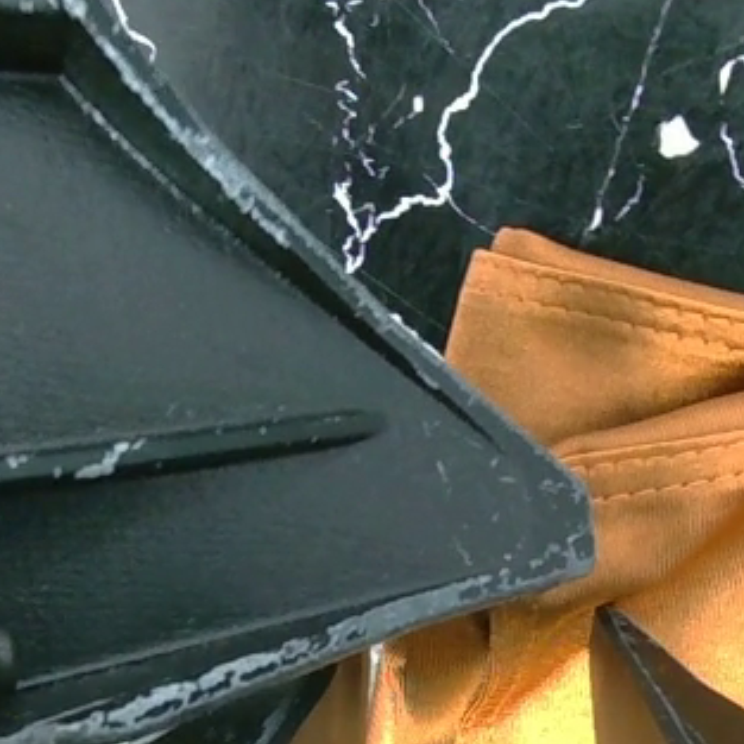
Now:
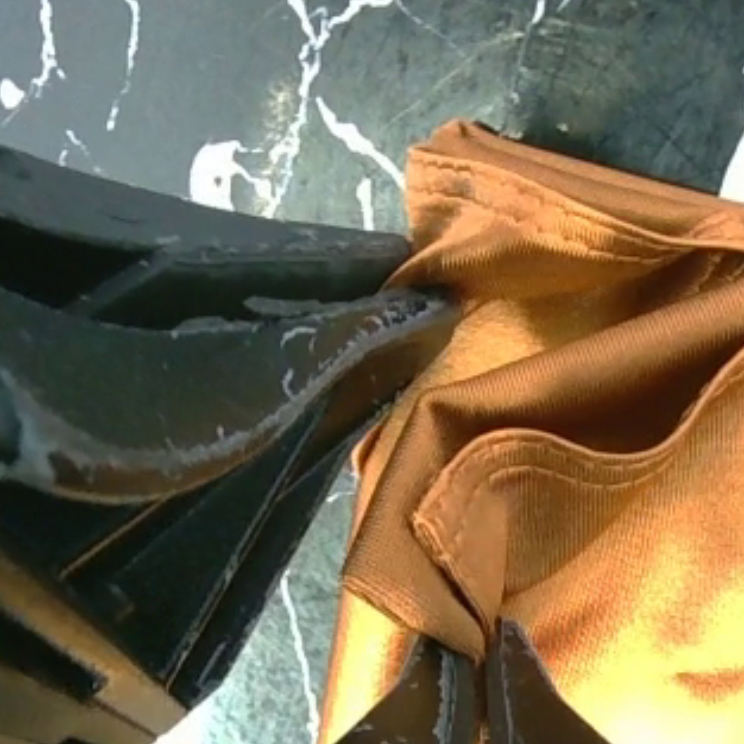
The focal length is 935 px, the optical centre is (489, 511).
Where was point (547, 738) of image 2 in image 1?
on the gripper
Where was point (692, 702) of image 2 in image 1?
out of view
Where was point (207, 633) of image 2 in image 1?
moved
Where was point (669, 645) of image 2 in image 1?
out of view
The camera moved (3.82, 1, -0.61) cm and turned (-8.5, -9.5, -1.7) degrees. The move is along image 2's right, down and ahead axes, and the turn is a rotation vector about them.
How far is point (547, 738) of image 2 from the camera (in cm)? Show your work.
In image 1: it moves with the camera, so can't triangulate
Depth by eye ≈ 9.2 cm
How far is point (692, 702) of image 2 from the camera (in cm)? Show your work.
In image 1: out of view, so can't triangulate
Depth by eye ≈ 16.0 cm
